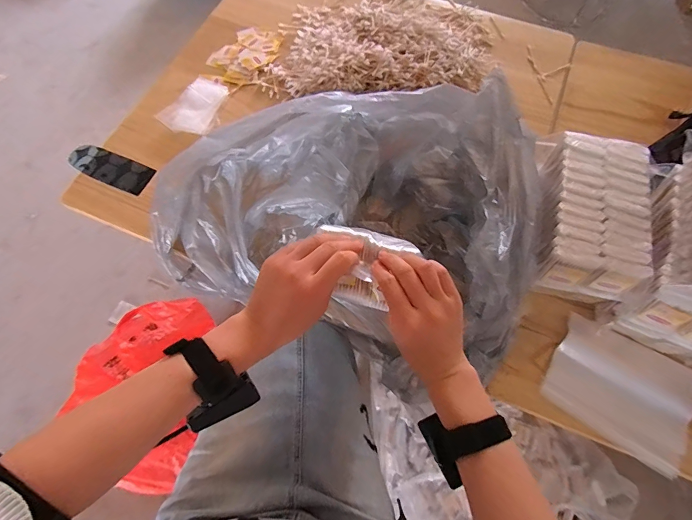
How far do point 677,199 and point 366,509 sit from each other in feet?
1.829

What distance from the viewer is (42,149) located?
1.324 meters

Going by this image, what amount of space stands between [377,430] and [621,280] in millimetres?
700

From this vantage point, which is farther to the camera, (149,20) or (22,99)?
(149,20)

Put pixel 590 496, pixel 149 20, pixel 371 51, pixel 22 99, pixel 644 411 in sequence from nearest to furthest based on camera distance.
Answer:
pixel 644 411, pixel 371 51, pixel 590 496, pixel 22 99, pixel 149 20

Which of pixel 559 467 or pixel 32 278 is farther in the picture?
pixel 32 278

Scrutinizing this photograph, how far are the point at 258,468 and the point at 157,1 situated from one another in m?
1.799

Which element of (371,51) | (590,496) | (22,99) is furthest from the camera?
(22,99)

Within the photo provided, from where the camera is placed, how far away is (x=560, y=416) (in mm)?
502

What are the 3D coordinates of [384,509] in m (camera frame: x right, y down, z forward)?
(0.052, 0.334, 0.494)

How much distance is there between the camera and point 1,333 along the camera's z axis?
106.6 centimetres

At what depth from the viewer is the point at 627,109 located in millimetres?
691

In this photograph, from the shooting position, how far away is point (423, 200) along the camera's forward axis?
643mm

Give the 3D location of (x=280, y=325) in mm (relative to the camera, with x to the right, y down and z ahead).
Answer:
(-63, 62, 354)

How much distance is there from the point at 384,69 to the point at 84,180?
56.1 cm

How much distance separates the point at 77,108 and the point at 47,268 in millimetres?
630

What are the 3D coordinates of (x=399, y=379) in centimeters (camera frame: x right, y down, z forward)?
(7.6, 16.9, 52.1)

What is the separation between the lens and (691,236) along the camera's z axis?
42.7 centimetres

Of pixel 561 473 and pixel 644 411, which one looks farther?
pixel 561 473

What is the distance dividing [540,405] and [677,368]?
0.204 m

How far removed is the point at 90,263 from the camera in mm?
1139

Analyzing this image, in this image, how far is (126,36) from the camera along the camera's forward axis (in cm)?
149.7

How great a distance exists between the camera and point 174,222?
1.849 feet
